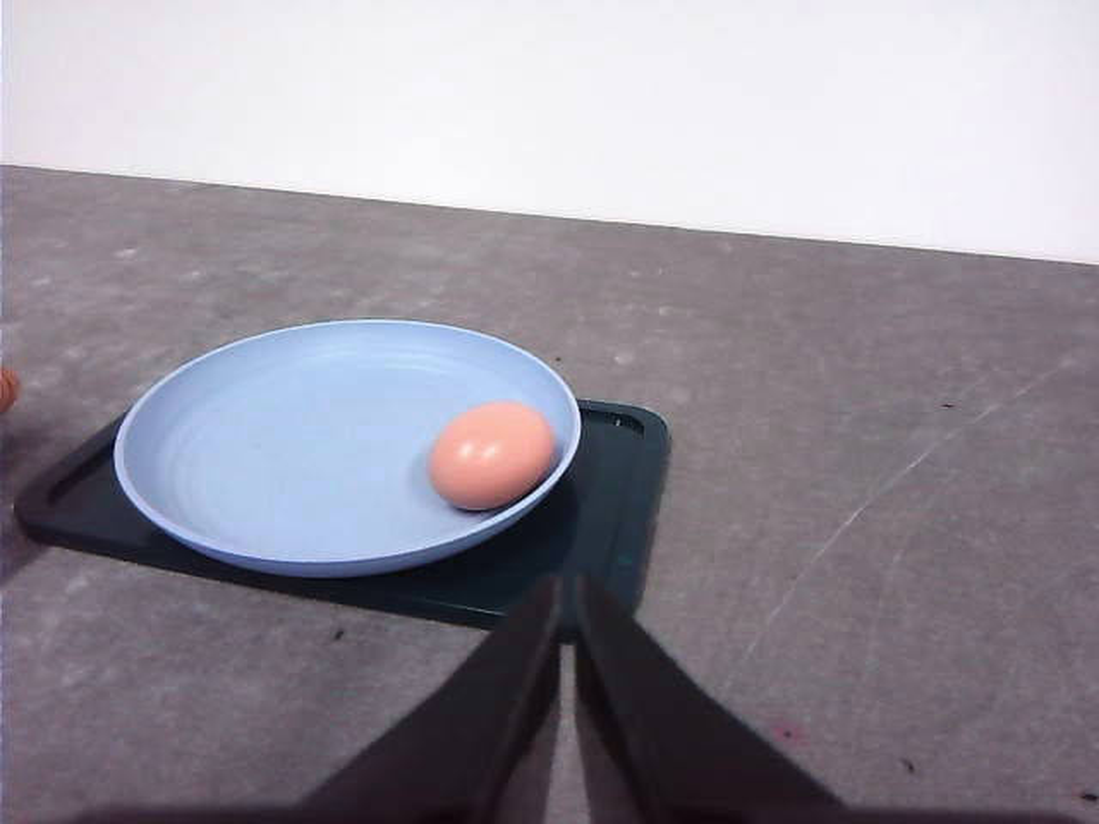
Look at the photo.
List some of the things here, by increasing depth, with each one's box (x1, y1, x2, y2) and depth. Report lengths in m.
- orange object: [0, 367, 21, 414], 0.314 m
- orange oval object: [429, 402, 555, 510], 0.319 m
- black tray: [15, 400, 670, 627], 0.339 m
- light blue plate: [113, 321, 580, 577], 0.368 m

